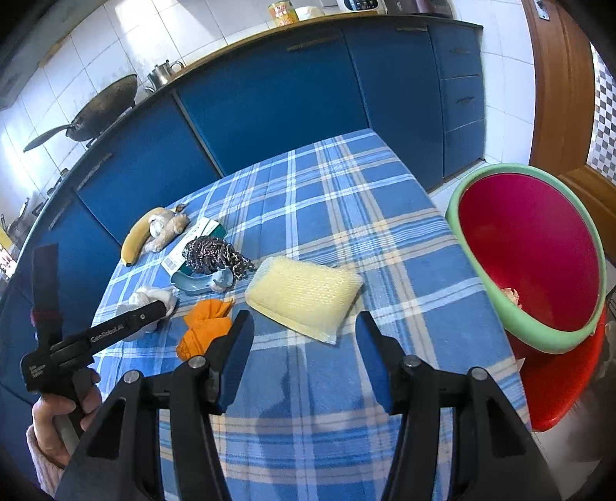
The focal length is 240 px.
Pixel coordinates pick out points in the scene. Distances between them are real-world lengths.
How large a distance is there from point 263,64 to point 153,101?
0.279 m

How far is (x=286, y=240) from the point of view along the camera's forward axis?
24.1cm

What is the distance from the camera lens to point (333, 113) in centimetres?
58.3

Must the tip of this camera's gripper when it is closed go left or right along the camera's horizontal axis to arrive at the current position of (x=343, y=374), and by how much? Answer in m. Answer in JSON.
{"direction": "right", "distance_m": 0.023}

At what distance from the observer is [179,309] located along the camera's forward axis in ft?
0.757

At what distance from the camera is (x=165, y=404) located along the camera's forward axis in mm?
62

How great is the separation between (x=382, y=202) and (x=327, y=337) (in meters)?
0.149

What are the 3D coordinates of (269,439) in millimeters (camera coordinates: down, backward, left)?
(124, -122, 25)

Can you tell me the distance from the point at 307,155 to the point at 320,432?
0.369m

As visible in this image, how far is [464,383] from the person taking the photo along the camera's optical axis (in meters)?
0.065

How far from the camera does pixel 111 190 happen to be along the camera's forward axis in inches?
17.79

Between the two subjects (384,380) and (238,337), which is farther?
(238,337)

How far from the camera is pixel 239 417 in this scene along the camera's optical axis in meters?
0.138

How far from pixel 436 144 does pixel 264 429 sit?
3.445ft

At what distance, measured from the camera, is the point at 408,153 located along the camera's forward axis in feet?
2.543

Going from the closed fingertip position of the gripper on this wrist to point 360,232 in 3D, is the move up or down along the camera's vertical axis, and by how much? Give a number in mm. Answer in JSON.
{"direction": "up", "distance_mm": 58}

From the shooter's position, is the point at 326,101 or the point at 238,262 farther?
the point at 326,101

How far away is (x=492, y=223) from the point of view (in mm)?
281

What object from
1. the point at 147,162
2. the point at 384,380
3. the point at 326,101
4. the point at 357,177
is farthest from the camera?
the point at 326,101

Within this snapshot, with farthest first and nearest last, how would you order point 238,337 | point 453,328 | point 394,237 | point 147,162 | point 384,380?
1. point 147,162
2. point 394,237
3. point 453,328
4. point 238,337
5. point 384,380

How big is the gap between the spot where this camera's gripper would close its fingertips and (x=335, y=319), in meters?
0.033

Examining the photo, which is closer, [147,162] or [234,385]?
[234,385]

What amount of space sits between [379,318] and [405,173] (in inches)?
7.23

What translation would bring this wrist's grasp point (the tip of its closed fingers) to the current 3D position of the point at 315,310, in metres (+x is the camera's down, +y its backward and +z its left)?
(0.001, -0.028, -0.005)

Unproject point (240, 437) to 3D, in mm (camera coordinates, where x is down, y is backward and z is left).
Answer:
(130, -127, 47)

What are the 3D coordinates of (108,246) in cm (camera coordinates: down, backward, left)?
(-2.5, -53.1, 59.9)

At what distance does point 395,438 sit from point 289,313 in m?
0.113
